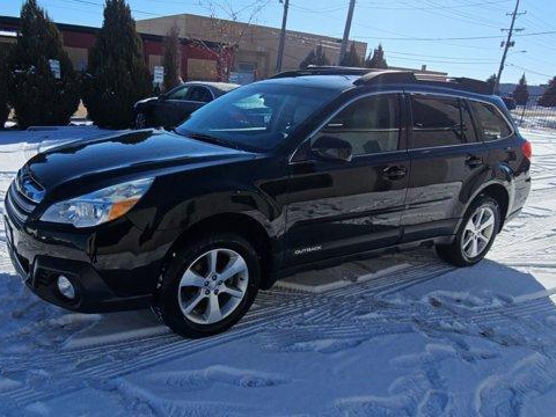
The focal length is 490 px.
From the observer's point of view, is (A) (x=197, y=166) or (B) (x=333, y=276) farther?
(B) (x=333, y=276)

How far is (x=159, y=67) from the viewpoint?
15625mm

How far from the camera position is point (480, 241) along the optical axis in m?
5.04

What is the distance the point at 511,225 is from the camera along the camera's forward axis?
663 centimetres

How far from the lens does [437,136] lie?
4.31 metres

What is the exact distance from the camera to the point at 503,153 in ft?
16.1

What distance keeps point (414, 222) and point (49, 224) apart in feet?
9.50

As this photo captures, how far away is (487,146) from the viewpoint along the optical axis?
15.6 ft

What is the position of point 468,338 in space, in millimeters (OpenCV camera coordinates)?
(1357, 928, 3539)

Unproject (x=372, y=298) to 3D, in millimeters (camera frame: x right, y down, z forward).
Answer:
(777, 740, 4074)

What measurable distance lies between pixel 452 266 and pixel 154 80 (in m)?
12.6

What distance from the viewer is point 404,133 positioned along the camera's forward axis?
13.3 ft

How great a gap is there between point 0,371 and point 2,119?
1134 centimetres

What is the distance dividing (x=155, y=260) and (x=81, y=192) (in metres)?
0.58

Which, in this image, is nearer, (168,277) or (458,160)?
(168,277)

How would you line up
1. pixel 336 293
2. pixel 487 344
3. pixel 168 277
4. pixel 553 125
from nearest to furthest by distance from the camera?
pixel 168 277 < pixel 487 344 < pixel 336 293 < pixel 553 125

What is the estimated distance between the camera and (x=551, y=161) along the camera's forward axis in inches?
498

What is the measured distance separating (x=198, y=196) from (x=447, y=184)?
8.08ft

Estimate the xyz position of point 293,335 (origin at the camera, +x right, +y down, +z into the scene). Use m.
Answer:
(0.11, 0.88, 3.41)

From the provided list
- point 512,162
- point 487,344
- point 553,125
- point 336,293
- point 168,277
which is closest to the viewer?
point 168,277

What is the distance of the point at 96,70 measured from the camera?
13773 mm

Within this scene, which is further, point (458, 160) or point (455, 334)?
point (458, 160)

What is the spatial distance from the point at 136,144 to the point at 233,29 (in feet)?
105
